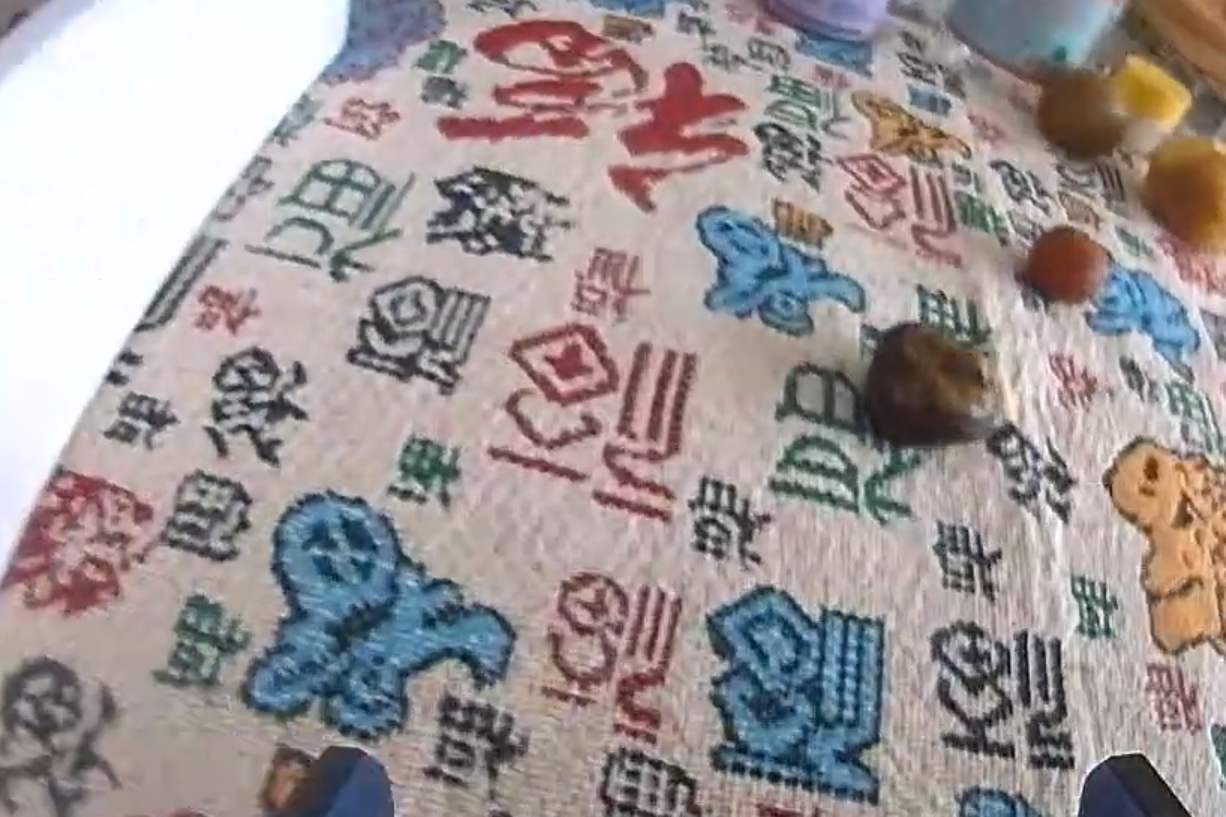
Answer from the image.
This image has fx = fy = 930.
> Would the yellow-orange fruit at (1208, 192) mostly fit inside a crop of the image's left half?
No
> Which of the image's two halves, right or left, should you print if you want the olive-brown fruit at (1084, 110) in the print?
Right
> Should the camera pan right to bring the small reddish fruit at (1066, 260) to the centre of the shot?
Yes
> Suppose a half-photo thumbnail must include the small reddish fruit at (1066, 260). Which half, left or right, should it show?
Right
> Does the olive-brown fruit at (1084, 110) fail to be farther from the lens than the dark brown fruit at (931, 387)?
No
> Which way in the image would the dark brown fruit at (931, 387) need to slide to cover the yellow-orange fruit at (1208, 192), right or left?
Right
